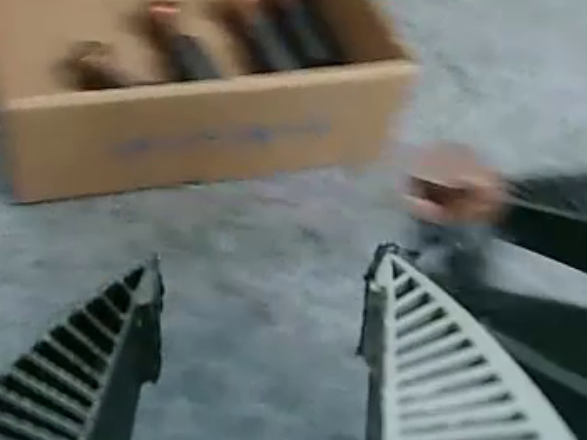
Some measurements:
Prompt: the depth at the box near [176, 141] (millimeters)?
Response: 268

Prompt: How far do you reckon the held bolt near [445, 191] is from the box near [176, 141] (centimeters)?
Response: 13.1

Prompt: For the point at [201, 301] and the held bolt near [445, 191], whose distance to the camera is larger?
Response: point at [201, 301]

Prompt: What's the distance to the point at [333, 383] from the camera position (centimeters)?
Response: 25.8

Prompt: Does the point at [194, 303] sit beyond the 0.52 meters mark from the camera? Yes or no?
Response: No.

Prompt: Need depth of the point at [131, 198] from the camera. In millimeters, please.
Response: 284

